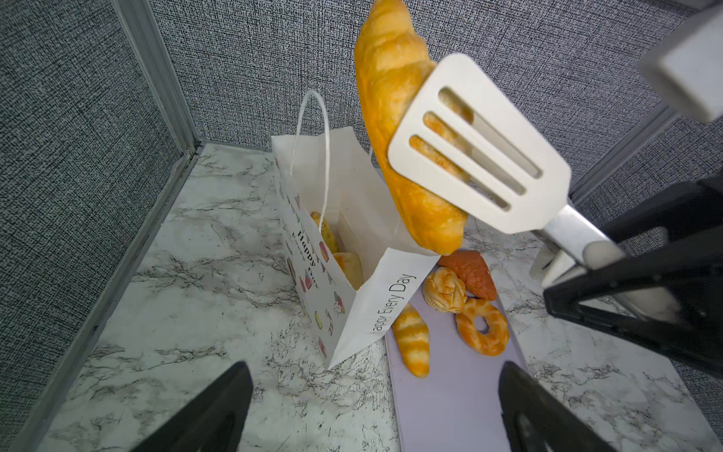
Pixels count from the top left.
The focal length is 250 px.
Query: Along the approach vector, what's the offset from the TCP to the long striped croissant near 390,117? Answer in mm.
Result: about 74 mm
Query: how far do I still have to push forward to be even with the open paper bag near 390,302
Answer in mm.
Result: about 197 mm
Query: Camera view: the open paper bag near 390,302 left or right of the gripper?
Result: right
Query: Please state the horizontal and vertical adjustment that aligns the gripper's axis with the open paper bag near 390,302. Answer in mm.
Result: right by 27 mm / down by 139 mm
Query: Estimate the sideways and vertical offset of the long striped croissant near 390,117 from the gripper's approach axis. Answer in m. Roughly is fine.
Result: right by 0.01 m / up by 0.08 m
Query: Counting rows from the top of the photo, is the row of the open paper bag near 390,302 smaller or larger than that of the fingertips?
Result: smaller
